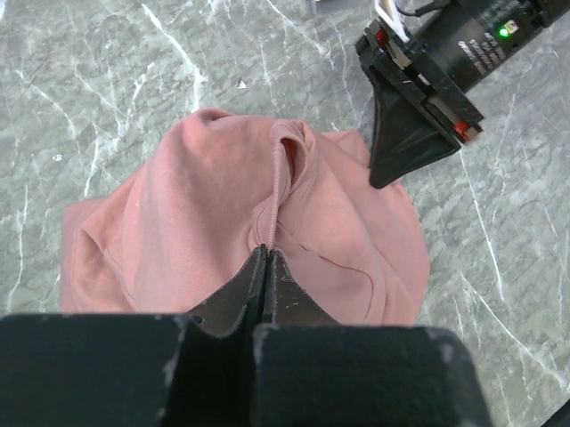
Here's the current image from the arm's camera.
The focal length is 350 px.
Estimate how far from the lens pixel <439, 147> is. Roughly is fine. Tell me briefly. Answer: 11 inches or so.
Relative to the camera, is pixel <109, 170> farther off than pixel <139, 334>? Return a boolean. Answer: True
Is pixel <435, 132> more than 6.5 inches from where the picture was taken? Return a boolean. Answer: True
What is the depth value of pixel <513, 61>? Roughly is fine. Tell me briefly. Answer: Around 15 inches.
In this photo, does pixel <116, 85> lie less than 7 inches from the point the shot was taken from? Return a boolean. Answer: False
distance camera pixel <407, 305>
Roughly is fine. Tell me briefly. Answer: I'd estimate 11 inches.
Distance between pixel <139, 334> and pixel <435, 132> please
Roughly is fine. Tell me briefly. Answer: approx 11 inches
